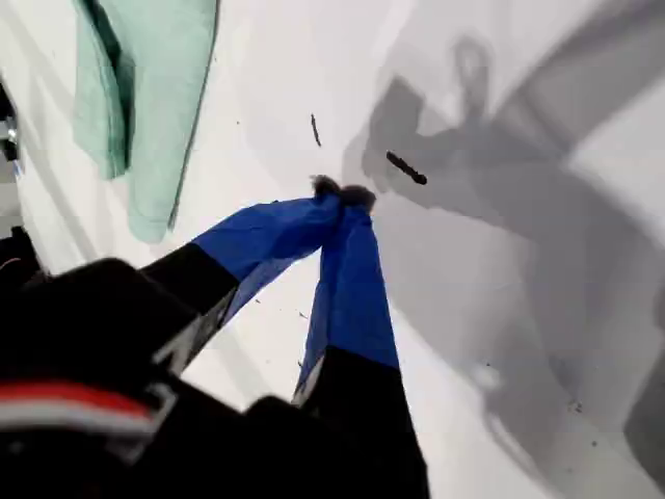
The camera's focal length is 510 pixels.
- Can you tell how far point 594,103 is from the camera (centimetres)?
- 10.6 centimetres
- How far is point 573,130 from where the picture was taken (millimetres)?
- 111 millimetres
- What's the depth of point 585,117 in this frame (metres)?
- 0.108 metres
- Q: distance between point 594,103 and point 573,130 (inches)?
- 0.3 inches
